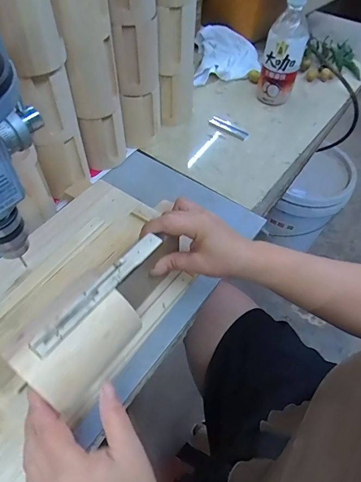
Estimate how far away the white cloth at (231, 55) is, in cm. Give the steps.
Edges: (196, 69), (260, 69)
Actual size ≈ 13.9 cm
Size in the image = 260 - 196 = 64 px
Focal length ≈ 340 px
Depth = focal length * actual size / size in the image = 340 * 13.9 / 64 = 73.8 cm
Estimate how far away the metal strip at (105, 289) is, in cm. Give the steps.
Edges: (34, 353), (161, 234)
Actual size ≈ 15.6 cm
Size in the image = sqrt((161 - 34)^2 + (353 - 234)^2) = 174 px
Depth = focal length * actual size / size in the image = 340 * 15.6 / 174 = 30.5 cm
